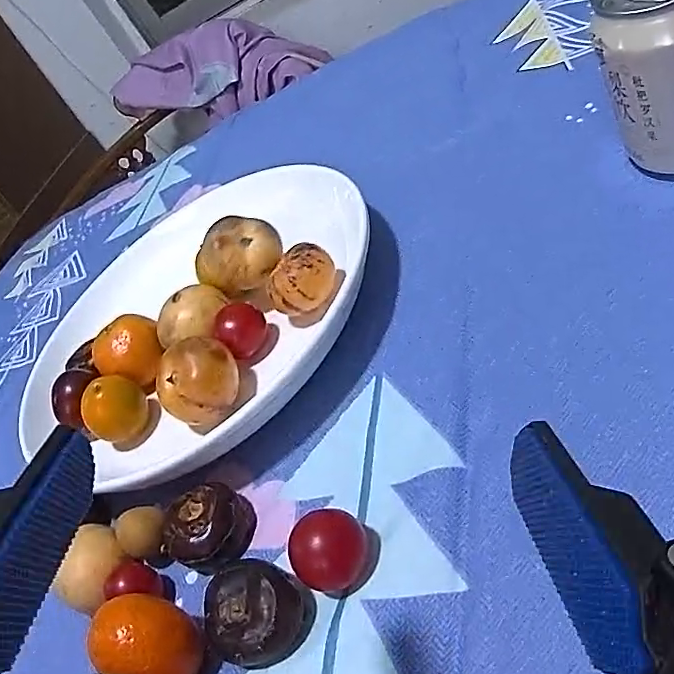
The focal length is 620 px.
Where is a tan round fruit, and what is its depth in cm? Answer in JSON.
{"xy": [237, 255], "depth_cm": 33.1}
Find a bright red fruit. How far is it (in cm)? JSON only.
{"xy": [326, 539], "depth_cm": 20.1}
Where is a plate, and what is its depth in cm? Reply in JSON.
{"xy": [314, 205], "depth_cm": 39.2}
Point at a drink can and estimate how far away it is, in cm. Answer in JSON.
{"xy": [653, 29], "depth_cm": 22.2}
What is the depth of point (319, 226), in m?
0.39
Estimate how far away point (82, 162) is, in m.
1.52
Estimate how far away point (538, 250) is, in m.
0.28
